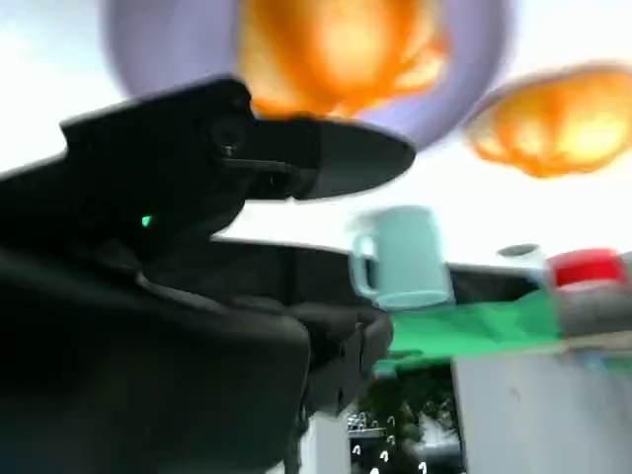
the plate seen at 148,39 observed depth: 0.188 m.
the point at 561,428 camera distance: 2.300 m.
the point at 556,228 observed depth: 0.497 m.
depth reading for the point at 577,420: 2.345 m.
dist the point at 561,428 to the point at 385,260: 2.605 m.
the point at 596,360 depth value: 1.821 m.
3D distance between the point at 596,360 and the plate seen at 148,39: 2.264 m.
